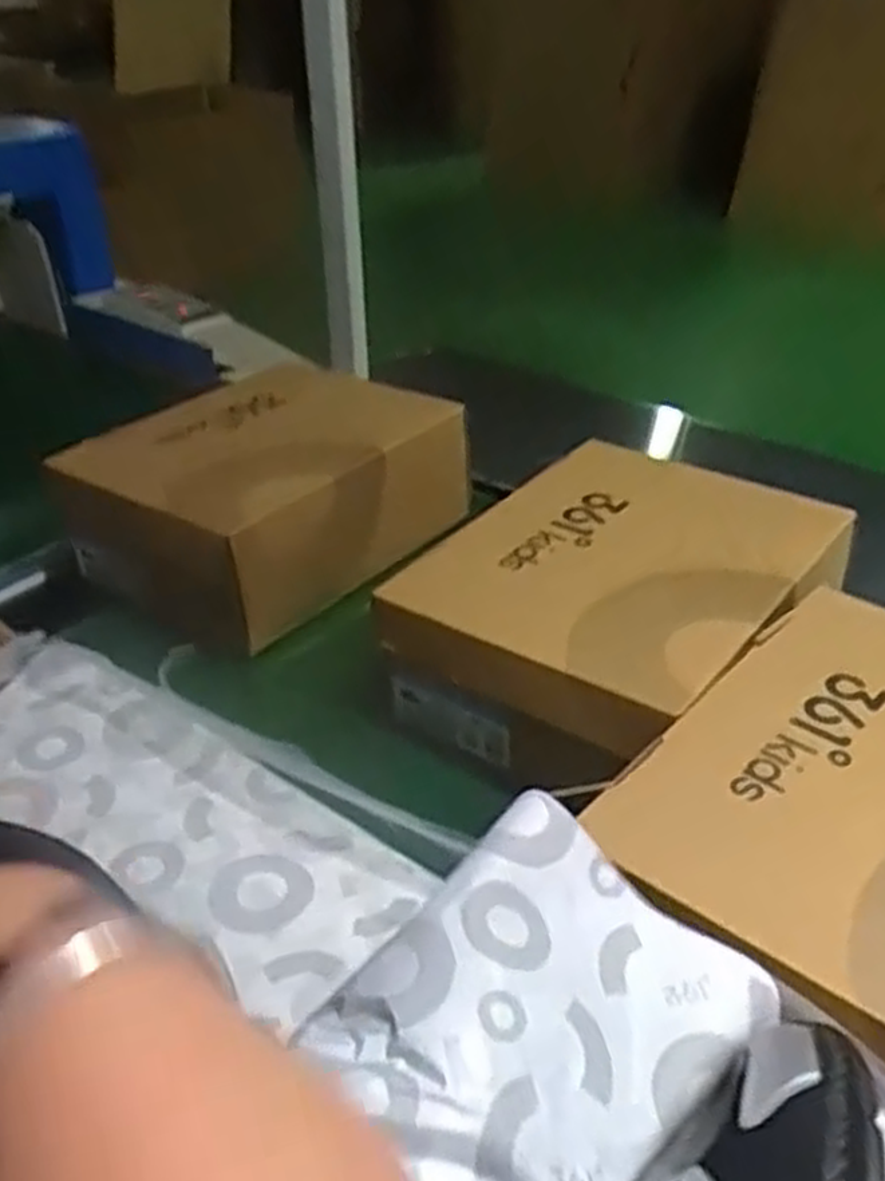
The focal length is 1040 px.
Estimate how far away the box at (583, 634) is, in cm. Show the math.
Endpoints: (396, 715), (854, 513)
Actual size ≈ 36.5 cm
Apparent size = √((854 - 396)² + (715 - 513)²) = 501 px
Depth = focal length × actual size / apparent size = 1040 × 36.5 / 501 = 75.8 cm
